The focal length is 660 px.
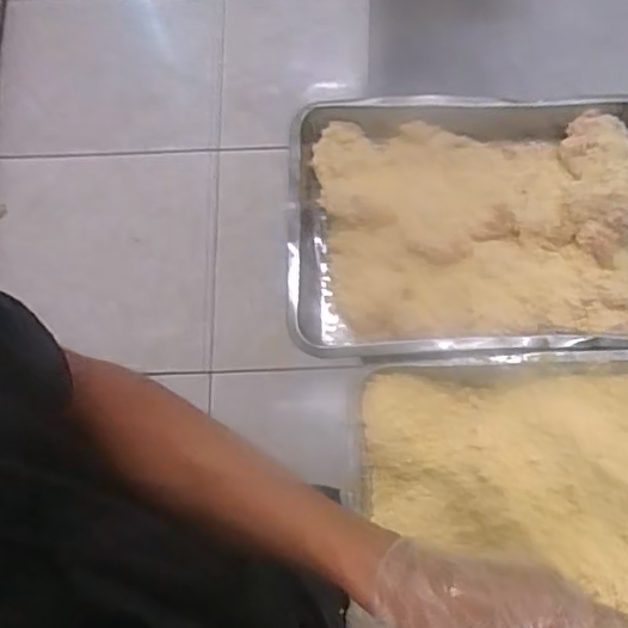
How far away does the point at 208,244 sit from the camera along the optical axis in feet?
6.198

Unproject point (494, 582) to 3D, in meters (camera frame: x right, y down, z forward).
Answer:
(0.093, 0.137, 0.310)

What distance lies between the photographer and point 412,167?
2.465ft

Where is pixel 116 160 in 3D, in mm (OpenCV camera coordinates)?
(-514, -382, 2072)

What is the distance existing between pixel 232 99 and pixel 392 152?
1377 millimetres

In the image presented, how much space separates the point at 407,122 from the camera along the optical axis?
764mm

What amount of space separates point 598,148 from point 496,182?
0.358 ft

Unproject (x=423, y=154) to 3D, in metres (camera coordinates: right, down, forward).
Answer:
(0.124, -0.161, 0.757)

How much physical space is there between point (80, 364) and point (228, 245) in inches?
57.06

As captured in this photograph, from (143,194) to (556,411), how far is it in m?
1.568

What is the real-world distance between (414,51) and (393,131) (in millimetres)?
154

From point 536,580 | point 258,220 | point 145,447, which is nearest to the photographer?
point 536,580

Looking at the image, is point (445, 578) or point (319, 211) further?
point (319, 211)

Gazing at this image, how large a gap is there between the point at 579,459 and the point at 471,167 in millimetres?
335

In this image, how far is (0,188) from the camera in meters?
2.069

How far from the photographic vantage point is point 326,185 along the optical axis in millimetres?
757

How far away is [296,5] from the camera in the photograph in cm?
222.9

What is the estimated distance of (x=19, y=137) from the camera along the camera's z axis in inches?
84.48

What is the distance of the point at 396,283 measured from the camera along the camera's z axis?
0.698 m

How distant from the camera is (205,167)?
78.28 inches

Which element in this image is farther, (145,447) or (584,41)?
(584,41)

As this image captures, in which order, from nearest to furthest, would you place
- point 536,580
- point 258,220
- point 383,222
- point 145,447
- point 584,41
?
point 536,580 → point 145,447 → point 383,222 → point 584,41 → point 258,220

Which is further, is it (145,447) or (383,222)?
(383,222)
